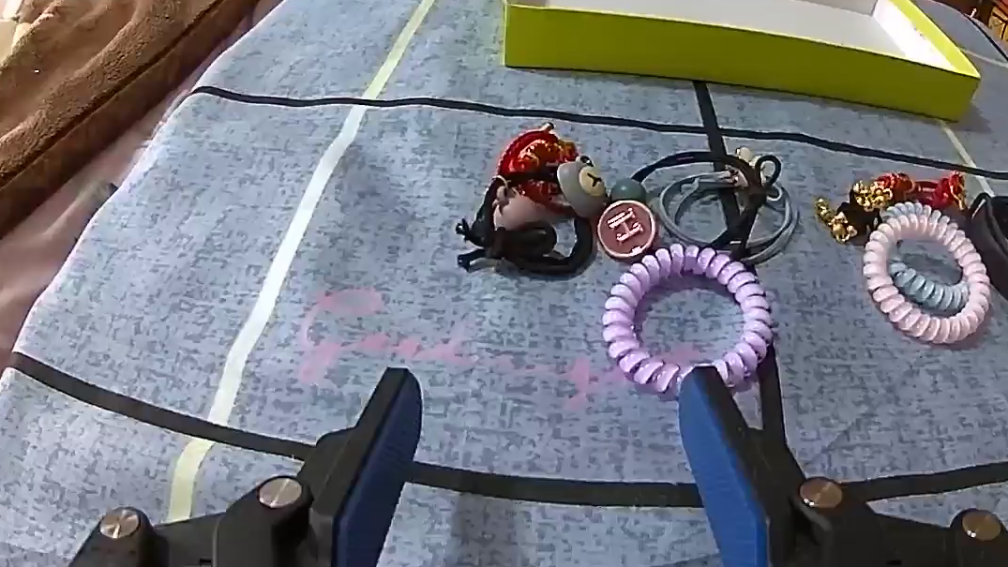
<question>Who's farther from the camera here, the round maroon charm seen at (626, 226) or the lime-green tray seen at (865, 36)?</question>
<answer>the lime-green tray</answer>
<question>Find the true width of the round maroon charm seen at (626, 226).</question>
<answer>2 cm</answer>
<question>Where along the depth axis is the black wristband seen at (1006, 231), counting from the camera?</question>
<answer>20 cm</answer>
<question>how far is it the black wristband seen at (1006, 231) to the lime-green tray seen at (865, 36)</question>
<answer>20 cm</answer>
